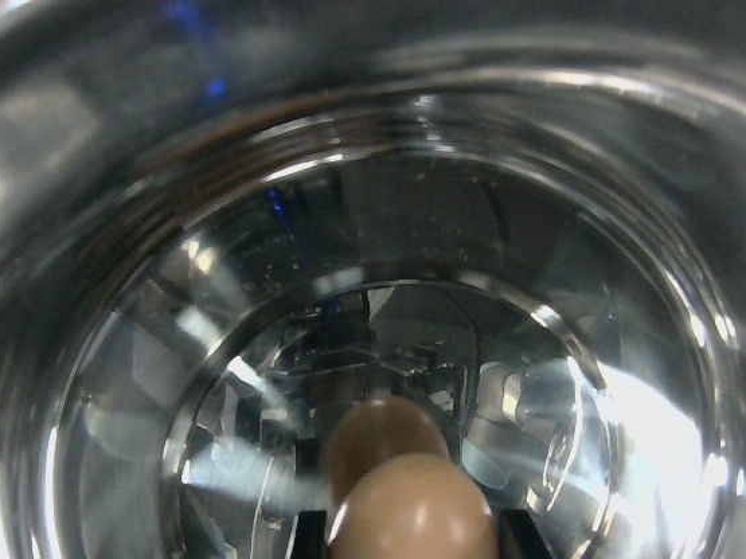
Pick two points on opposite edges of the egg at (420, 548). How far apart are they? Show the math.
Real span: about 3.8 cm
Opposite edges: (329, 548), (496, 548)
Apparent span = 496 - 329 = 167 px
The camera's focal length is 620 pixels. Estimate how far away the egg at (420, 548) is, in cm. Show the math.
Depth = focal length * real span / apparent span = 620 * 3.8 / 167 = 14.1 cm
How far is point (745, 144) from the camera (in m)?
0.115
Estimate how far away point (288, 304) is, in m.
0.170
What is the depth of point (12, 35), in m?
0.073
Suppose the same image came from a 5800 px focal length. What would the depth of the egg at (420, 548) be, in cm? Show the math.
Depth = focal length * real span / apparent span = 5800 * 3.8 / 167 = 132.0 cm
